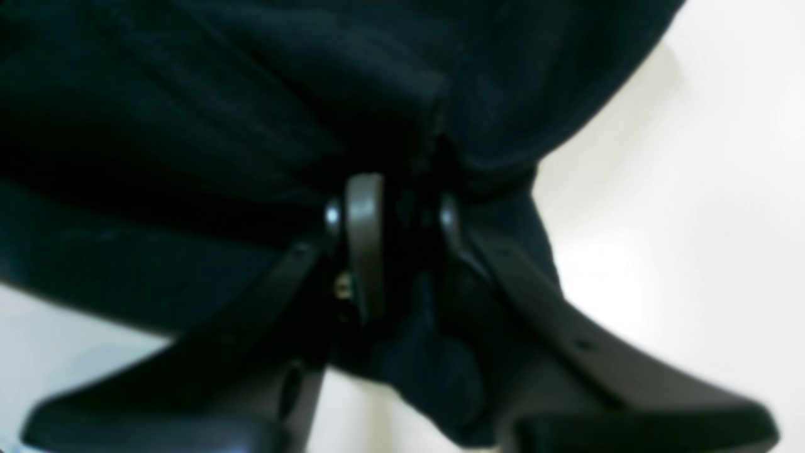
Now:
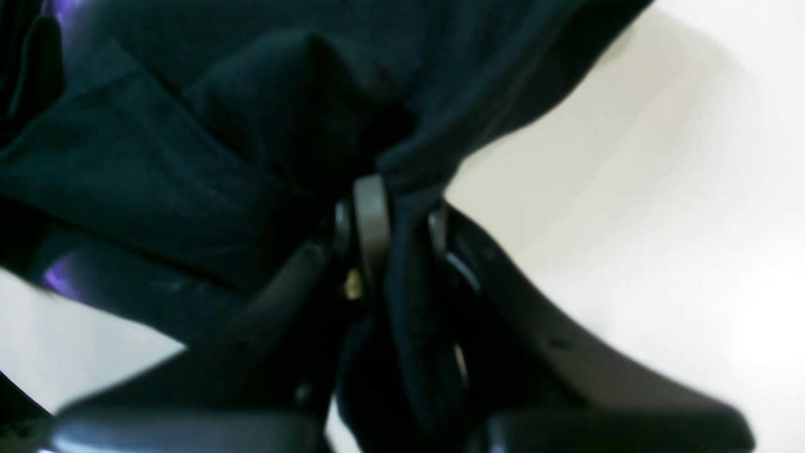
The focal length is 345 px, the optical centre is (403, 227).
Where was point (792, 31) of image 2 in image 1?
[726, 95]
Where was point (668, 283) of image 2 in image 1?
[623, 271]
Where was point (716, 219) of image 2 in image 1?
[661, 224]
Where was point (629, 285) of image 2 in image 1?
[596, 269]
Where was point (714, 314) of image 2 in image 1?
[648, 298]
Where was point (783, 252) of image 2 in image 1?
[696, 255]
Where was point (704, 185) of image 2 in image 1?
[657, 196]
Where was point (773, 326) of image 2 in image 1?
[682, 309]
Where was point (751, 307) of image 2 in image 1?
[672, 294]
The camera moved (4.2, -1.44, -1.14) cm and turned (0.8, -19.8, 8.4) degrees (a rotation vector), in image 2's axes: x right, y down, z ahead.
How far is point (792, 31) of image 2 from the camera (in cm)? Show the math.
Match in image 1: (726, 95)
Lens distortion: too large to triangulate
Depth ≈ 9.3 cm
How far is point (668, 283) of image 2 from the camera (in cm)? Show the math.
Match in image 1: (623, 271)
Lens distortion: small
Corrected for the turn = (623, 271) rotated by (-0.8, 19.8, -8.4) degrees = (857, 237)
Parallax in x = 857 − 668 = 189 px
Pixels from centre = 857 − 403 = 454 px
Depth = (focal length × move right − pixels from centre × move ahead) ÷ parallax = (345 × 4.2 − 454 × (-1.14)) ÷ 189 = (1449 − (-517.56)) ÷ 189 = 1966.56 ÷ 189 = 10.4 cm
